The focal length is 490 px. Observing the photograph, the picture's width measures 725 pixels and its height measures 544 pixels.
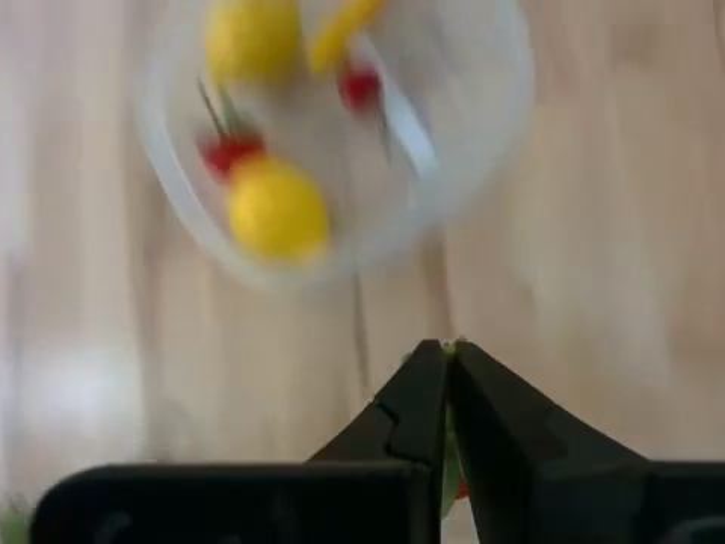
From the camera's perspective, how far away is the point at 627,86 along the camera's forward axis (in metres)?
0.23

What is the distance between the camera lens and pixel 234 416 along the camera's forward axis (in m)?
0.29

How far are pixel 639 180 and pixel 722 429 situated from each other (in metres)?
0.12

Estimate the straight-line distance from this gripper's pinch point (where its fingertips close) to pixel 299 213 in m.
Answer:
0.14

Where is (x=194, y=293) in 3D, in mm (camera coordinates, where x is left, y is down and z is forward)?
(101, 13, 305)

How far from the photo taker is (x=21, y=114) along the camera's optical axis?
341 mm

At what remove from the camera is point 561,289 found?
0.752 feet

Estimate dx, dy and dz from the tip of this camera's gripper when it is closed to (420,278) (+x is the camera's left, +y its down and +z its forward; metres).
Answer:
(-0.011, -0.017, 0.146)

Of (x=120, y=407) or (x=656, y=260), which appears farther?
(x=120, y=407)

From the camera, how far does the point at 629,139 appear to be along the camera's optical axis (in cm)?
22.5

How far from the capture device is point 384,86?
0.814 ft

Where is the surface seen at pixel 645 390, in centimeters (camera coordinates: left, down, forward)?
(-13.0, 5.4, 21.3)

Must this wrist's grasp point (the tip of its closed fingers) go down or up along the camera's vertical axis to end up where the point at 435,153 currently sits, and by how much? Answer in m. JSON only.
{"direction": "up", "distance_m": 0.079}

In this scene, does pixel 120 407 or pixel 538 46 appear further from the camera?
pixel 120 407

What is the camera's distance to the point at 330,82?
26.2 centimetres

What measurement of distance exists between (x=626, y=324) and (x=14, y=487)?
0.39 metres

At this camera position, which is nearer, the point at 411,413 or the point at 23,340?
the point at 411,413

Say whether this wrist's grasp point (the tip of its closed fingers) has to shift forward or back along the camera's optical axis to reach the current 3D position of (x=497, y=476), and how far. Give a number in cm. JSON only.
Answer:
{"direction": "back", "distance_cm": 3.9}

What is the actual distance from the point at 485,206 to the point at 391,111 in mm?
68

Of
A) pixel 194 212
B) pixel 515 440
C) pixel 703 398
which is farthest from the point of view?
pixel 194 212

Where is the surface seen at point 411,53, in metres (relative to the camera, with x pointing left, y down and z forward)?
(-0.025, -0.112, 0.249)

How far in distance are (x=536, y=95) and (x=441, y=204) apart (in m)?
0.07

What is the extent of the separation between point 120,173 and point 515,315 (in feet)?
0.82

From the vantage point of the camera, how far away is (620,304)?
219mm

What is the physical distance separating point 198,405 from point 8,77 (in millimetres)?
257

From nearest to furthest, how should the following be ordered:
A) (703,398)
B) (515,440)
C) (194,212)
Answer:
(515,440)
(703,398)
(194,212)

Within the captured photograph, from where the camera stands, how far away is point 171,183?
0.30m
